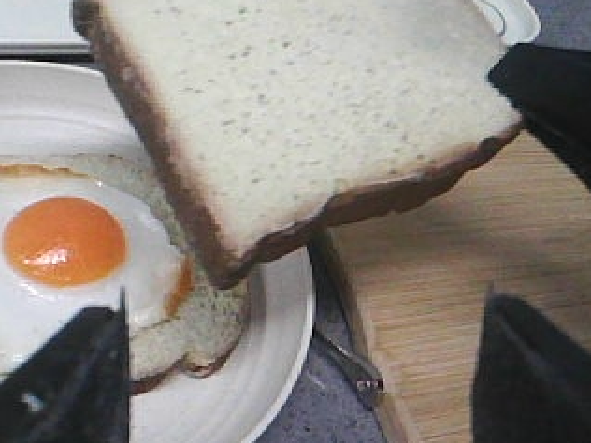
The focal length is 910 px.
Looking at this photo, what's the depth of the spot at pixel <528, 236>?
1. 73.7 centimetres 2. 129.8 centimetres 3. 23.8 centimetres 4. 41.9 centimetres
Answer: 4
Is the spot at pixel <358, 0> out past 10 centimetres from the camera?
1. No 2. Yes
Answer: 2
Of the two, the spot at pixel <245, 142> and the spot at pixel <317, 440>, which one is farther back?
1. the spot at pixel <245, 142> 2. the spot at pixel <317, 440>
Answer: 2
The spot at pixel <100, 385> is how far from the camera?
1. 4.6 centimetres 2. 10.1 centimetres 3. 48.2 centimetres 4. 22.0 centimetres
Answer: 2
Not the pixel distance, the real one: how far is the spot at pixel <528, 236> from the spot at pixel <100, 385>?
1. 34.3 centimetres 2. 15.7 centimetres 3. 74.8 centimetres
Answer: 1
